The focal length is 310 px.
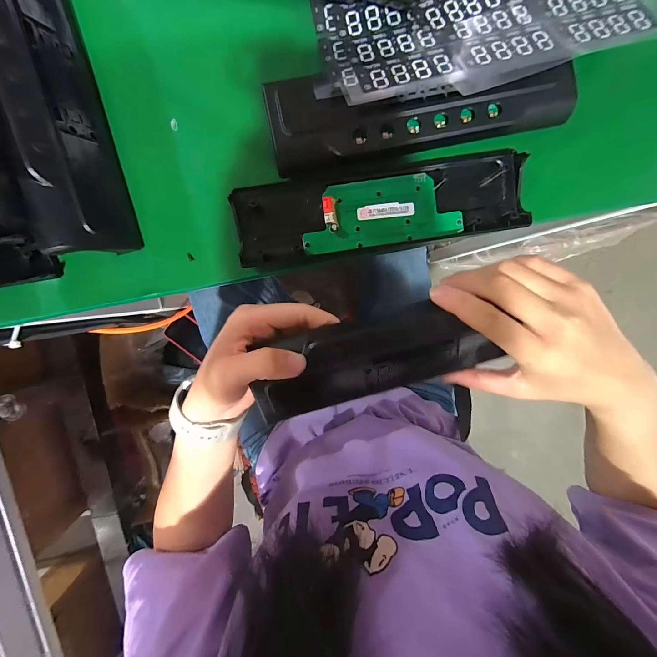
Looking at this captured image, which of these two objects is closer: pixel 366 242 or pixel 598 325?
pixel 598 325

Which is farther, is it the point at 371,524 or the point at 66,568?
the point at 66,568

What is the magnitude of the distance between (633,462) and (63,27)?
56.3 centimetres

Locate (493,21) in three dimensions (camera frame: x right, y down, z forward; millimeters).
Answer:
(133, -247, 247)

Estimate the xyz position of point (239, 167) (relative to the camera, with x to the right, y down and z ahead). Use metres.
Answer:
(-0.076, -0.137, 0.263)

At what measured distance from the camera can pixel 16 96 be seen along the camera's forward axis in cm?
20.0

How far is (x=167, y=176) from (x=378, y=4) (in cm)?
22.6

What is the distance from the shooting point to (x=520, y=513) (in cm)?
22.4

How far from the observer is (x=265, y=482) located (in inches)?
17.34

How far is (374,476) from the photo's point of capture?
28.3cm

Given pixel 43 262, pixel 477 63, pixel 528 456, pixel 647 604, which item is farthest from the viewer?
pixel 528 456

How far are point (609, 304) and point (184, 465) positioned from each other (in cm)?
147.8

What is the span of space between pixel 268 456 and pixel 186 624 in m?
0.236

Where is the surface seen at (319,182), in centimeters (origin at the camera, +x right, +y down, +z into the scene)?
(-0.8, -12.4, 26.0)

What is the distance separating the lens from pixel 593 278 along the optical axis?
1.118m

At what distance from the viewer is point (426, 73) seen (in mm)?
231

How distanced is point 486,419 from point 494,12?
3.775ft

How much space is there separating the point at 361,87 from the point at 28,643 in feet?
2.251

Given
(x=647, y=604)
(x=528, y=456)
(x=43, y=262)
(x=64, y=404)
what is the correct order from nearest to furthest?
(x=647, y=604) → (x=43, y=262) → (x=64, y=404) → (x=528, y=456)

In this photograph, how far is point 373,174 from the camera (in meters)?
0.263

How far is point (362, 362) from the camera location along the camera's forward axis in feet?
0.749

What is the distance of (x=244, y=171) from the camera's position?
0.864 ft

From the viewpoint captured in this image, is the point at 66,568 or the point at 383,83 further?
the point at 66,568
